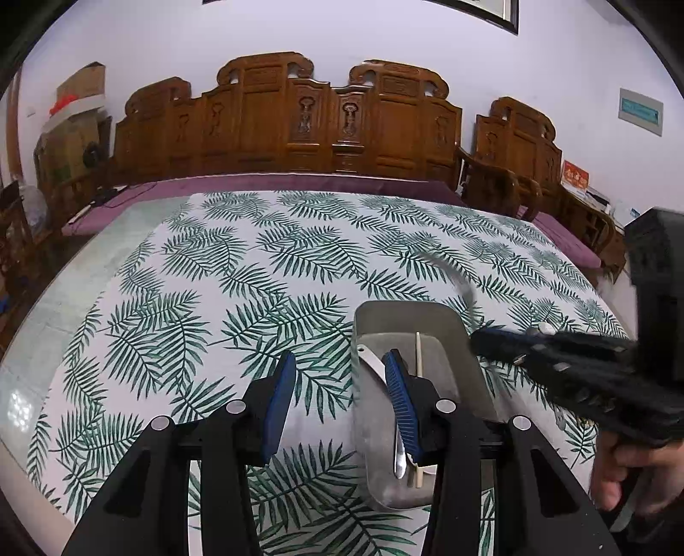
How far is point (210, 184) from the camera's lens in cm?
103.9

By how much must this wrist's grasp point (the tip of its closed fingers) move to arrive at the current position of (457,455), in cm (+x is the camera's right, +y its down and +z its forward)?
(3.2, 1.0, -7.4)

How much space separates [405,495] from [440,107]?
1.52m

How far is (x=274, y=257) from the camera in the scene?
42.8cm

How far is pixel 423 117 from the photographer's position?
1099 millimetres

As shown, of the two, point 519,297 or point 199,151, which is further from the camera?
point 199,151

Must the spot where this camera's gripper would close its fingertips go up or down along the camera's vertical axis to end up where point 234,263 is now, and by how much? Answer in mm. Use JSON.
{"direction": "up", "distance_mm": 81}

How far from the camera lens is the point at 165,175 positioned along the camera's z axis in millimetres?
1170

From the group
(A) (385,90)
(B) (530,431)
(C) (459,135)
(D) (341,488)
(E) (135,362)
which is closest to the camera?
(B) (530,431)

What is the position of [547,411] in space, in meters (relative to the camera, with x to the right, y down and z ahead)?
(0.260, 0.152, 0.230)

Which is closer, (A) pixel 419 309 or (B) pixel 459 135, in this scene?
(A) pixel 419 309

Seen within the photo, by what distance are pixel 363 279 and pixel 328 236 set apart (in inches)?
5.52

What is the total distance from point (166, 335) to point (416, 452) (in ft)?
1.09

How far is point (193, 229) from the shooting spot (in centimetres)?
49.0

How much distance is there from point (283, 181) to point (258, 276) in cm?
85.0

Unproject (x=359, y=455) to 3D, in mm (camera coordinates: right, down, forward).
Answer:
(16, 149, 205)

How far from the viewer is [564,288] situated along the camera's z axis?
44.2 centimetres

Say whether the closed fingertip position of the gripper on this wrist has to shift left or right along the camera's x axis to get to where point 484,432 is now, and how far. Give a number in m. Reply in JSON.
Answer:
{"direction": "right", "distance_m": 0.045}

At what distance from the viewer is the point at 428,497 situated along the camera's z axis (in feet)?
0.56

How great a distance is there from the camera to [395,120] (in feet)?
3.65

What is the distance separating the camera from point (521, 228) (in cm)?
66.7

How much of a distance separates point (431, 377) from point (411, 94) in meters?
1.37

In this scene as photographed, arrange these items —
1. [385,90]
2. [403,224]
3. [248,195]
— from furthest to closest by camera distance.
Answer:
[385,90]
[248,195]
[403,224]

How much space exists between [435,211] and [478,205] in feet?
1.61

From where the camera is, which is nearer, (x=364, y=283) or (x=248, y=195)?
(x=364, y=283)

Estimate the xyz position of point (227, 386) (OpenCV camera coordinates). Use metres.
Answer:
(-0.120, 0.101, 0.245)

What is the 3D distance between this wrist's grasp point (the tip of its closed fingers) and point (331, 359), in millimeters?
161
